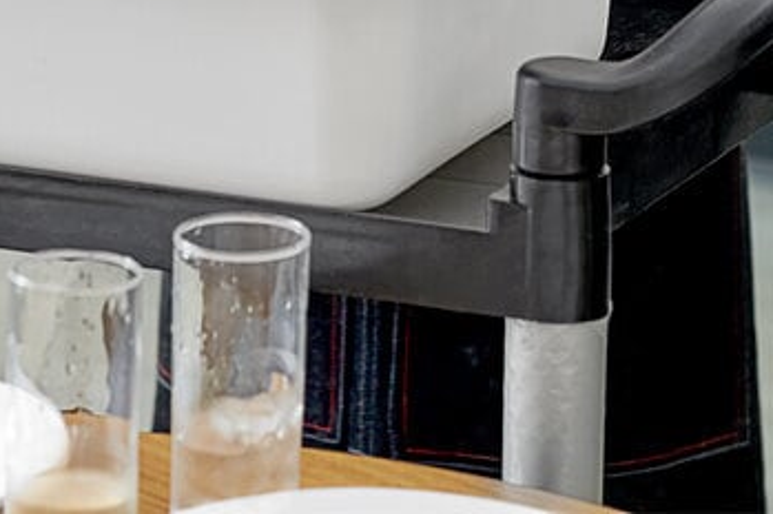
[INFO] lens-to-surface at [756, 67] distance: 2.4 m
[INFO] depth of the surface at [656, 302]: 2.9 m
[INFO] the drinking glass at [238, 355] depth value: 2.1 m
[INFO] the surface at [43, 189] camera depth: 2.3 m
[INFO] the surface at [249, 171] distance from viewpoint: 2.3 m
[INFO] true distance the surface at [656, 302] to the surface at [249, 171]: 0.7 m
